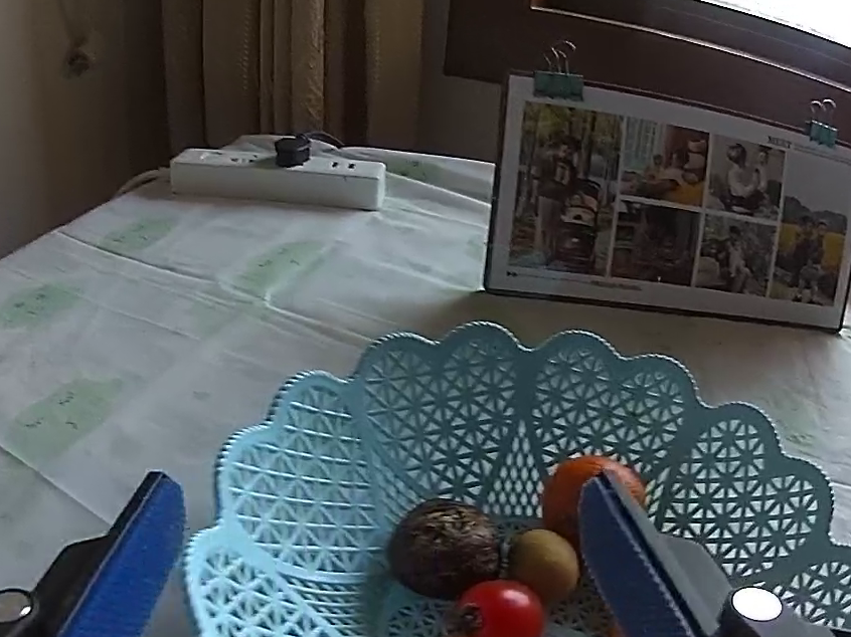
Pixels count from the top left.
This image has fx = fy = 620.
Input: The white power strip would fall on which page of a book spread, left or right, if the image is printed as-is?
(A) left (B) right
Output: A
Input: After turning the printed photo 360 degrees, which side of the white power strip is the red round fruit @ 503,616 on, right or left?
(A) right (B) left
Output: A
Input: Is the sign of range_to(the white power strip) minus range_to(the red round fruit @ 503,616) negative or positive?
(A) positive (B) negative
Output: A
